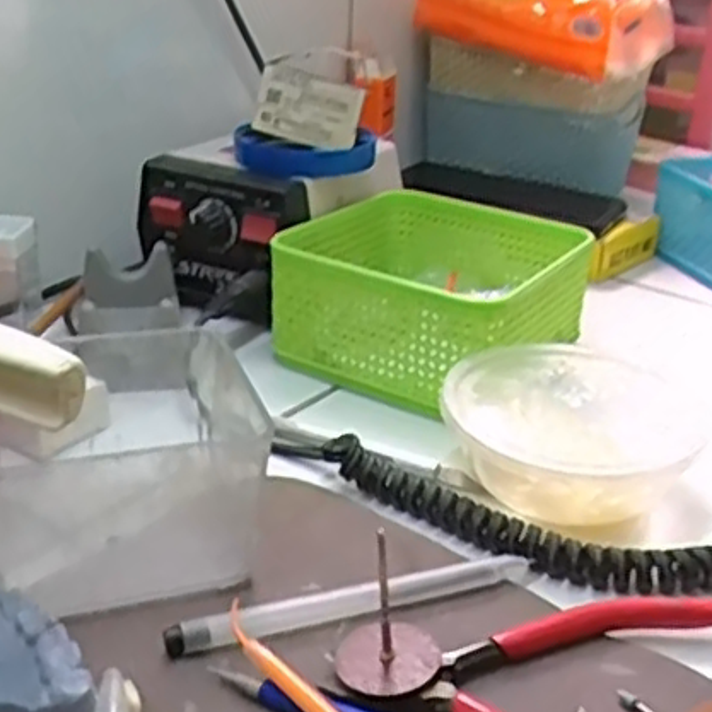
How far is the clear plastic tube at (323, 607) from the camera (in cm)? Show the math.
Opposite edges: (164, 644), (526, 563)
Physical span: about 12.3 cm
Apparent span = sqrt((526 - 164)^2 + (644 - 563)^2) = 371 px
Focal length: about 970 px
Depth = focal length * physical span / apparent span = 970 * 12.3 / 371 = 32.2 cm
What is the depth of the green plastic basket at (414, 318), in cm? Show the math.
Opposite edges: (270, 303), (583, 303)
Physical span: about 16.3 cm
Apparent span = 583 - 270 = 313 px
Depth = focal length * physical span / apparent span = 970 * 16.3 / 313 = 50.5 cm
